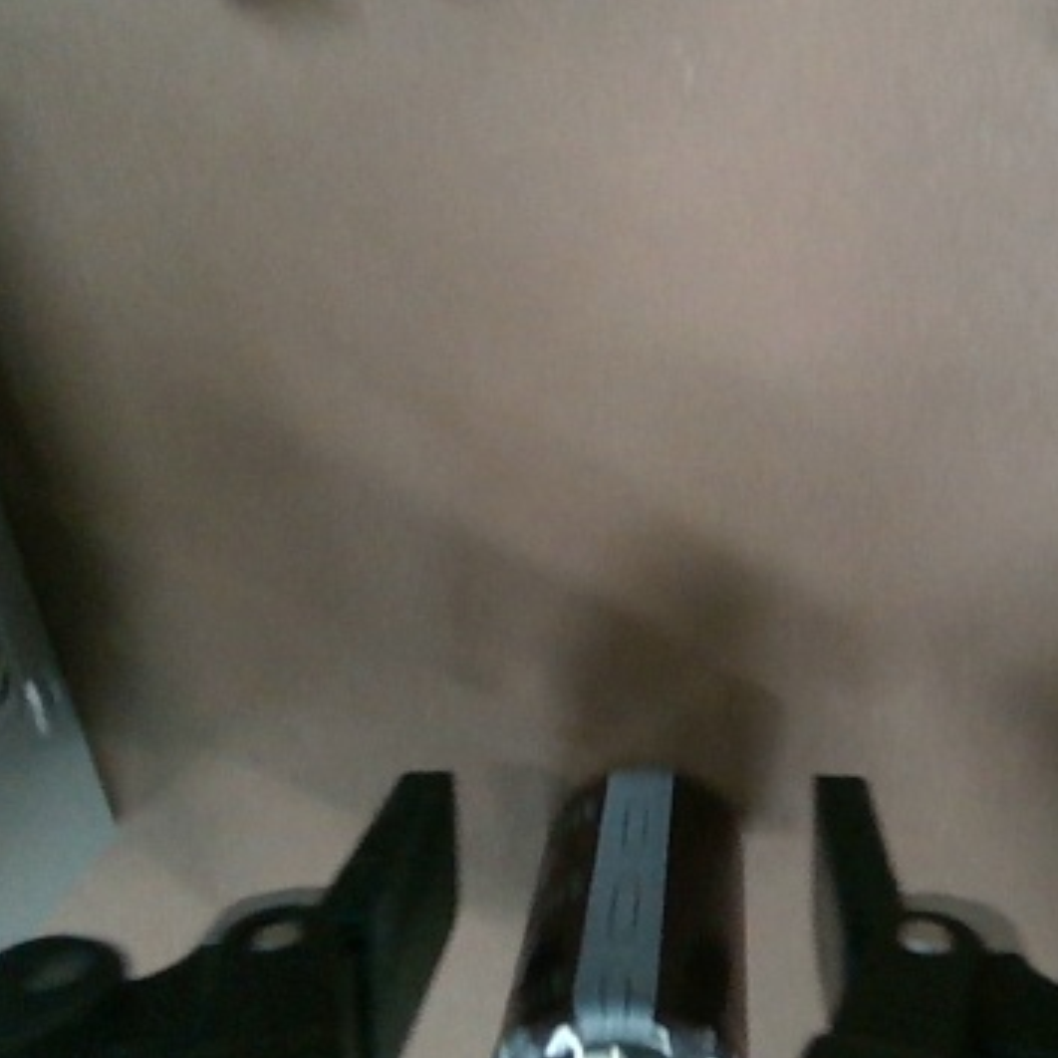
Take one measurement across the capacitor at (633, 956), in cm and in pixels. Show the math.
Actual size ~ 2.6 cm
Edges: (521, 956), (742, 956)
Size in the image = 742 - 521 = 221 px
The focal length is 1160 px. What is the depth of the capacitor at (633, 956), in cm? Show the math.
Depth = focal length * actual size / size in the image = 1160 * 2.6 / 221 = 13.6 cm
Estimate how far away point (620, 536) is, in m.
0.156
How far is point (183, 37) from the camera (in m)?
0.137
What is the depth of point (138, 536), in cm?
15.6
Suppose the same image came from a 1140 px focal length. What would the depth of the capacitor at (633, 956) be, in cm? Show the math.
Depth = focal length * actual size / size in the image = 1140 * 2.6 / 221 = 13.4 cm
